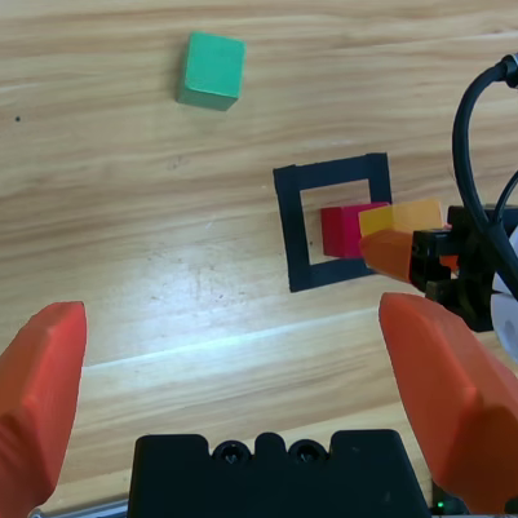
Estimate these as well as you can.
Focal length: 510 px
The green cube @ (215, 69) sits 35.6 cm from the camera.
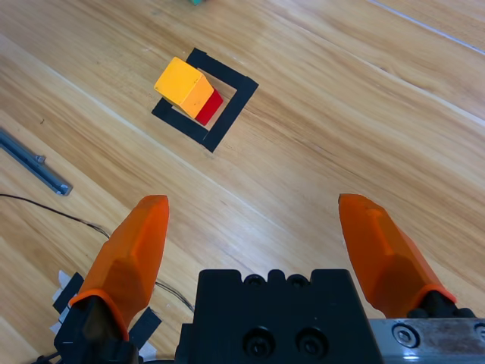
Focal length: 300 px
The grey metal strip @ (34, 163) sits 39.8 cm from the camera.
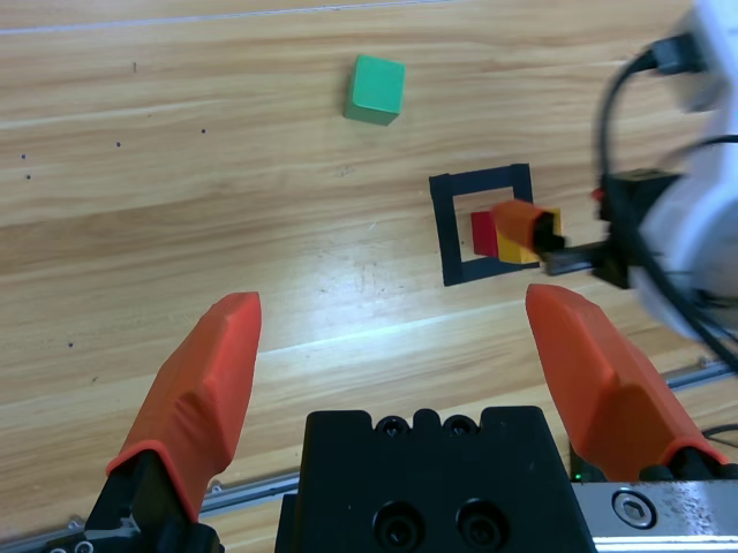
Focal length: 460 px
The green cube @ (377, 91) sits 36.0 cm from the camera.
